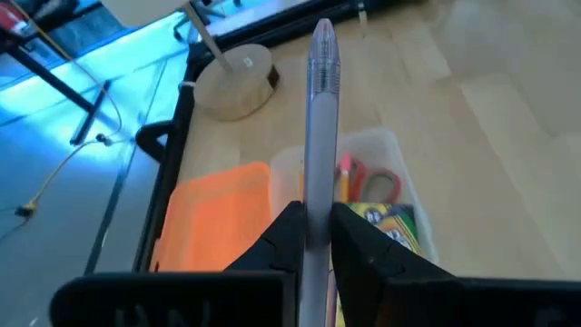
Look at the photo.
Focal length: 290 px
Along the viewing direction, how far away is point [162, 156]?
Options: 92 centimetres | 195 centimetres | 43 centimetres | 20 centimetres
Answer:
43 centimetres
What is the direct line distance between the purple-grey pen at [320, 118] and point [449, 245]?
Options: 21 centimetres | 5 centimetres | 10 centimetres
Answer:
21 centimetres
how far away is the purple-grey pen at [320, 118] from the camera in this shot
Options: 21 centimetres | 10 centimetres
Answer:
10 centimetres
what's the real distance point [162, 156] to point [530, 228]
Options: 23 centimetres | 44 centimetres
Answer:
44 centimetres
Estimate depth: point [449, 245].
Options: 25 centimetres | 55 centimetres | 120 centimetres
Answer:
25 centimetres
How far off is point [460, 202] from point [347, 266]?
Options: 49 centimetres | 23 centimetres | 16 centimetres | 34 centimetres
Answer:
23 centimetres
